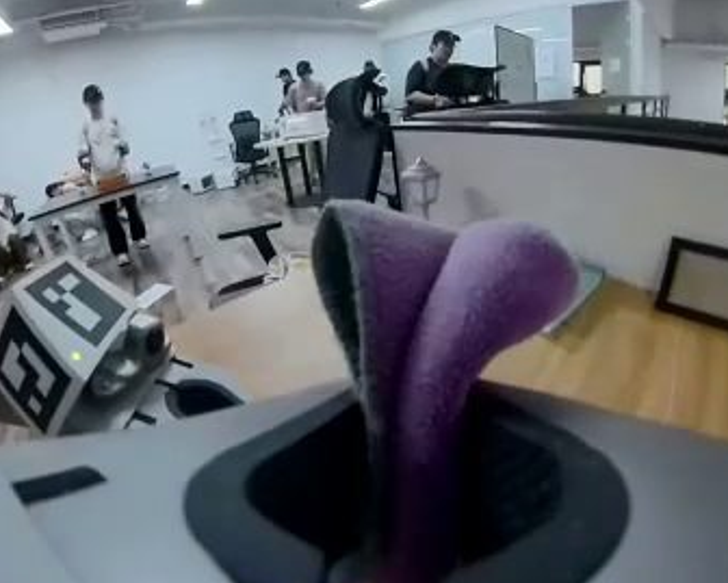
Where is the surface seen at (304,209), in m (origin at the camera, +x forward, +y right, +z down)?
(3.440, -0.655, -0.865)

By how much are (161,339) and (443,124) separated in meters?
0.61

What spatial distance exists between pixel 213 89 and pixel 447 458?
5.95 metres

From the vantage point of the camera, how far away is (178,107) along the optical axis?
14.052 ft

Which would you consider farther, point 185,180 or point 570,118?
point 185,180

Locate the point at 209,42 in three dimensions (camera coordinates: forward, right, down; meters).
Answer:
(4.084, -2.655, -3.780)

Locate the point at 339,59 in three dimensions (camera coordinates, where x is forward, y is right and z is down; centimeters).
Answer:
(503.5, -58.4, -418.1)

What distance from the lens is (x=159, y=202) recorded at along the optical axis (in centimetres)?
448.5

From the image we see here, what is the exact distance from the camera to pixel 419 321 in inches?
3.48

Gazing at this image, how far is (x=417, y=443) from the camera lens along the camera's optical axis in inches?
3.54

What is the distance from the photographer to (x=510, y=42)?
8.033ft

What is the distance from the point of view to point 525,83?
2.83 meters

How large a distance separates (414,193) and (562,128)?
29.1 centimetres

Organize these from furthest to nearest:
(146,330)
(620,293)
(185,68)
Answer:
(185,68) > (620,293) > (146,330)

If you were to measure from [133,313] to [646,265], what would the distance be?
0.62 meters

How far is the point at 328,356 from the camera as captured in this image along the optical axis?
1.485ft

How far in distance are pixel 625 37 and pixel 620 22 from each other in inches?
8.42

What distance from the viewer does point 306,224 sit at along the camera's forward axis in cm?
307.7

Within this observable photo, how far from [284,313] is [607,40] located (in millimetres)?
5057

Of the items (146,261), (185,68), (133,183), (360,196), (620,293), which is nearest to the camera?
(620,293)

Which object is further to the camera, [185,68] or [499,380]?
[185,68]

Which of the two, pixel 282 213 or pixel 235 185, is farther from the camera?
pixel 235 185

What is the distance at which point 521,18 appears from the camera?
3.30m
